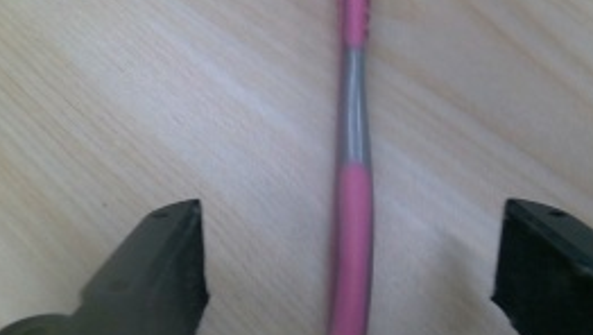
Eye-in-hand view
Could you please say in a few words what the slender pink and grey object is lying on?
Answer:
On a light wood-grain surface
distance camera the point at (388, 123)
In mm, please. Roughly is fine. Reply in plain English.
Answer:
Approximately 131 mm.
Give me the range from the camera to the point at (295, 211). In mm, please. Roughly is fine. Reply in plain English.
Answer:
I'd say 124 mm.
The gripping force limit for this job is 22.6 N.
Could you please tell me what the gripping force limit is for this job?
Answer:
The gripping force limit for this job is 22.6 N.
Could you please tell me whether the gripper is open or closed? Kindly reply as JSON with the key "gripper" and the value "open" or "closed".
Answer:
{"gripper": "open"}
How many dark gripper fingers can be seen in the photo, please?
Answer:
Two fingers
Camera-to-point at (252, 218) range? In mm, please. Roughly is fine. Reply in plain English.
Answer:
I'd say 124 mm.
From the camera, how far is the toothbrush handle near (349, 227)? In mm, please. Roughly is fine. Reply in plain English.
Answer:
Around 117 mm.
